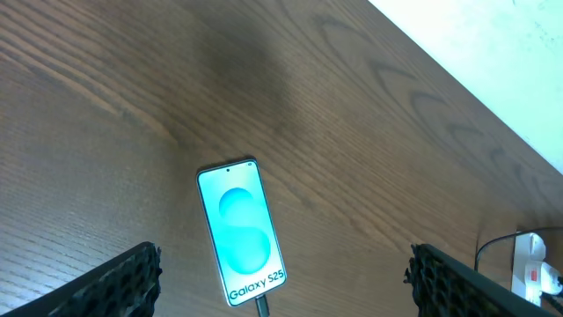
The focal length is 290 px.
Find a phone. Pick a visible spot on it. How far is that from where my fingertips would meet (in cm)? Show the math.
Where the fingertips would meet: at (281, 260), depth ≈ 9.5 cm
Phone: at (252, 273), depth ≈ 30.9 cm
Ahead = object depth - fingertip depth = 30.9 - 9.5 = 21.4 cm
Right of the fingertips ≈ -3.3 cm
Down from the fingertips ≈ 9.0 cm
Straight-line distance = sqrt(ahead^2 + right^2 + down^2) = sqrt(21.4^2 + (-3.3)^2 + 9.0^2) = 23.4 cm
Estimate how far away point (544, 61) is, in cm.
45.9
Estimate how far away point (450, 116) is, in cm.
52.2
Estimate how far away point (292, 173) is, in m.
0.356
